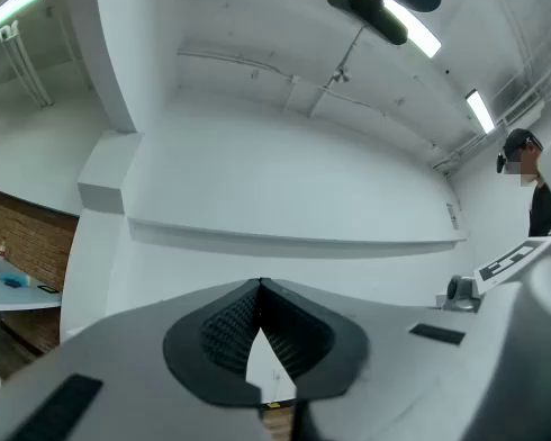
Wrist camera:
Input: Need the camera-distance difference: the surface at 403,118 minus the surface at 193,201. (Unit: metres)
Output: 0.71 meters
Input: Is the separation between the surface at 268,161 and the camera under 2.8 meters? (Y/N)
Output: Y
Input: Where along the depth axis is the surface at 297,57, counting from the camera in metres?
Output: 1.23 meters
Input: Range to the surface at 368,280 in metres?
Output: 1.65 meters
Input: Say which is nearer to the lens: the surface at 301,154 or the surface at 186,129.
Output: The surface at 186,129
